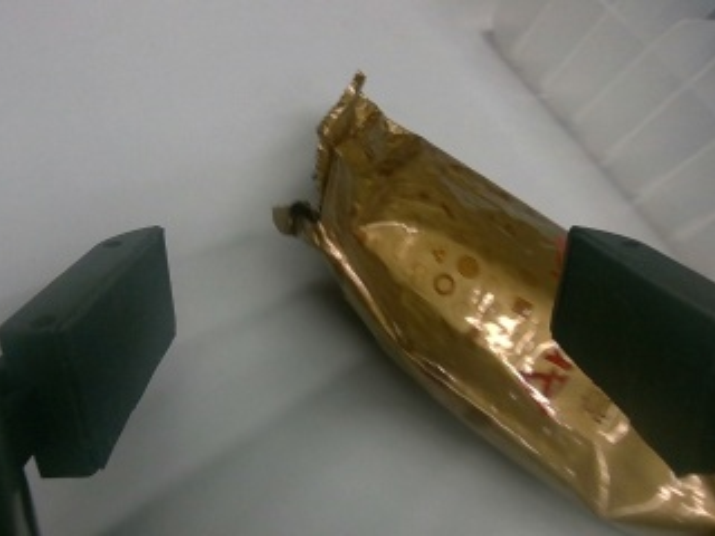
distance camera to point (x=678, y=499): 113 mm
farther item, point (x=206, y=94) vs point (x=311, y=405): point (x=206, y=94)
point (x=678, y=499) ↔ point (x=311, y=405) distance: 86 mm
